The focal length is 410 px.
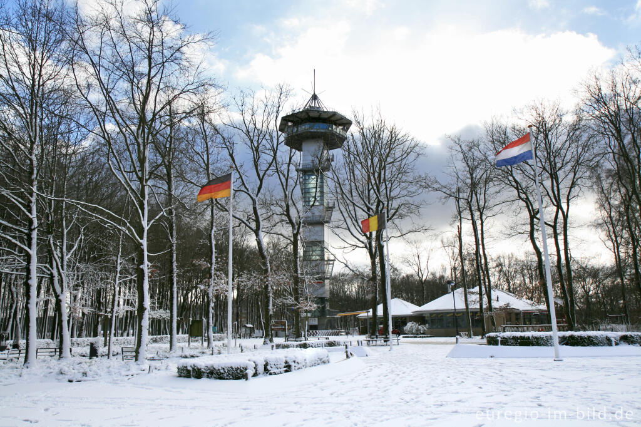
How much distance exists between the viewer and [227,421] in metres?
6.45

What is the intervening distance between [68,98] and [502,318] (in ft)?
131

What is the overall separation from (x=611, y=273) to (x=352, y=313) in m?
25.4

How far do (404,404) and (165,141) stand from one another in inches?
718

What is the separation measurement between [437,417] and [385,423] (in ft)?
2.80

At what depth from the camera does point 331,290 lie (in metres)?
75.6

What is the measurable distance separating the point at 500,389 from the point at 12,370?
13.8m

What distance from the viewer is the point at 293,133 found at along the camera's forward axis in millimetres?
57531

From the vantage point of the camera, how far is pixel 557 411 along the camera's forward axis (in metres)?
6.41

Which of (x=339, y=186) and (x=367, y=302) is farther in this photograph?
(x=367, y=302)

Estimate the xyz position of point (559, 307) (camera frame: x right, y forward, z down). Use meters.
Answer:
(21.77, 36.88, 8.51)

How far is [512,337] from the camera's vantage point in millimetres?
17516

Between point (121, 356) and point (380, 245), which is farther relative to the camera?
point (380, 245)

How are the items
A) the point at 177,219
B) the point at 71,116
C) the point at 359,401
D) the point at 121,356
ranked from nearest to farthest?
the point at 359,401
the point at 71,116
the point at 121,356
the point at 177,219

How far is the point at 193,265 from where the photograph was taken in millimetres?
34500

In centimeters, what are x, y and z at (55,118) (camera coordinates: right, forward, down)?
(-1194, 1827, -427)

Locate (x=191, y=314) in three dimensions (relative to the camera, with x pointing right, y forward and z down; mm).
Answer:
(-14846, 46812, 11668)

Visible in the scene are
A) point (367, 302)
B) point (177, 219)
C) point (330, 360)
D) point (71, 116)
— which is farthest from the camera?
point (367, 302)

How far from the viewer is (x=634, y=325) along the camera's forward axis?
2344 cm

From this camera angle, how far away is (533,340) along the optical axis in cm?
1689

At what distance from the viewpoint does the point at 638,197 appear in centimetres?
2147

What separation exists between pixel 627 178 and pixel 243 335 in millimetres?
40912
